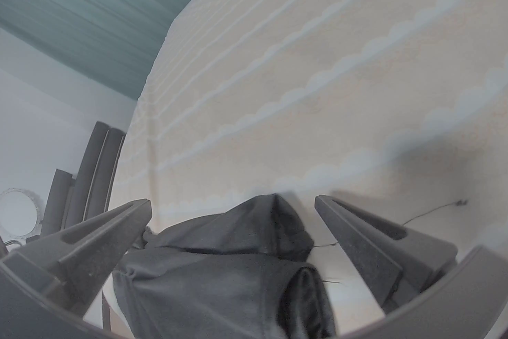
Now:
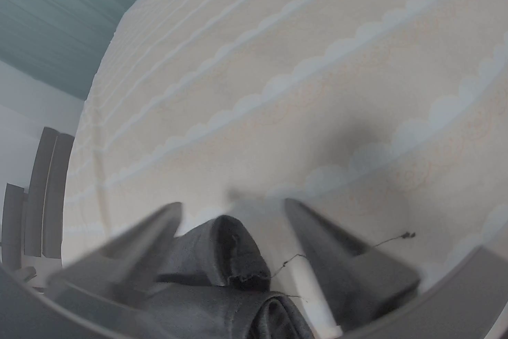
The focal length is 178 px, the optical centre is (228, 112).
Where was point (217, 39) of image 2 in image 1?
[266, 41]
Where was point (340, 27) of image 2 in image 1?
[376, 27]
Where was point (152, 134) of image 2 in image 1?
[205, 124]
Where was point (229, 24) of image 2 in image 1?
[276, 27]
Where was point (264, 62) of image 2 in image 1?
[308, 60]
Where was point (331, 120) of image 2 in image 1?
[366, 109]
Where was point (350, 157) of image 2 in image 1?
[382, 141]
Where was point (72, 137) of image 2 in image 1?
[122, 131]
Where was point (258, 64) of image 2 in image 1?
[302, 61]
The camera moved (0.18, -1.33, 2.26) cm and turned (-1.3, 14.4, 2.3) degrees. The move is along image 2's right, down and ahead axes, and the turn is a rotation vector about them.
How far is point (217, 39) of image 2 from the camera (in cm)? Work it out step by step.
Match in image 1: (266, 41)
Lens distortion: small
Corrected for the turn = (266, 41) rotated by (1.3, -14.4, -2.3) degrees = (218, 37)
Disparity in y = 37 - 39 = -2 px, too small to triangulate
Depth ≈ 20.5 cm
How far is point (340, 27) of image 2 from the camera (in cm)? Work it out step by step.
Match in image 1: (376, 27)
Lens distortion: too large to triangulate
Depth ≈ 12.1 cm
